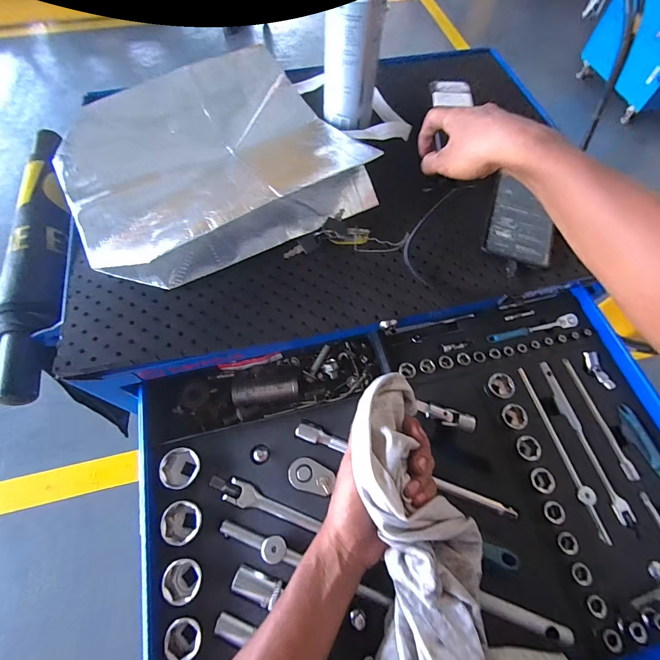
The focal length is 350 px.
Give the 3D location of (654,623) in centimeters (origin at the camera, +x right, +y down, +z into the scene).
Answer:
(30.8, 27.8, 33.0)

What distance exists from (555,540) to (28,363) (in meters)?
0.60

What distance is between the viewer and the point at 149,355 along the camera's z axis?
339mm

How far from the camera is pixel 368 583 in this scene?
353 millimetres

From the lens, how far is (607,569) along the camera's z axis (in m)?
0.35

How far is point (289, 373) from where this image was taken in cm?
44.6

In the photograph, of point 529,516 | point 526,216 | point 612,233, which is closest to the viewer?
point 612,233

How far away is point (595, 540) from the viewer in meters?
0.36

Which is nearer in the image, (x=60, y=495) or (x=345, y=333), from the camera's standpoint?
(x=345, y=333)

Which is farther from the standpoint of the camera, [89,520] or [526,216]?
[89,520]

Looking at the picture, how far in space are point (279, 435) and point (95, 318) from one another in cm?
22.9

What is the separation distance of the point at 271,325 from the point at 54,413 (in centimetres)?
140.5

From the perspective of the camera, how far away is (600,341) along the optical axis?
461 millimetres

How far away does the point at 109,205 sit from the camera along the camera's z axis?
434mm

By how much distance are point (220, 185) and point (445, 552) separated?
458mm

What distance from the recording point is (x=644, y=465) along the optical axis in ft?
1.31

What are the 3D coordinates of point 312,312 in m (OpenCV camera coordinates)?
(-0.020, -0.019, 0.383)

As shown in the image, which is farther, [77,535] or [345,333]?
[77,535]

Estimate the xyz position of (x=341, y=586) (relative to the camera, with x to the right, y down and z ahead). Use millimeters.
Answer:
(10, 226, 307)

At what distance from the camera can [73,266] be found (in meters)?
0.40

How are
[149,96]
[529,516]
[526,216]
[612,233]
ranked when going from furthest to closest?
[149,96], [526,216], [529,516], [612,233]

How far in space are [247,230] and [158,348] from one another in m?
0.17

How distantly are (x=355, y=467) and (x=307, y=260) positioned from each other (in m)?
0.23
